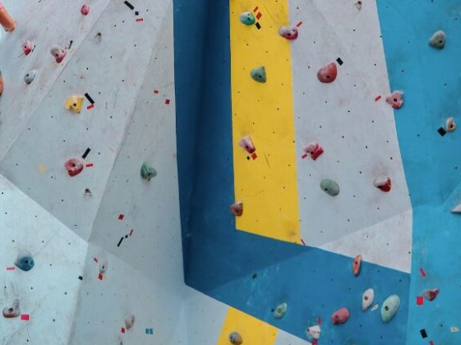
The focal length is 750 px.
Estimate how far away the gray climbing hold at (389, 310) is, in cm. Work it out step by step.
Edges: (397, 294), (382, 321)
True size ≈ 12.6 cm
Size in pixels = sqrt((397 - 382)^2 + (321 - 294)^2) = 31 px
Distance from the camera = focal length * true size / size in pixels = 750 * 12.6 / 31 = 304.8 cm
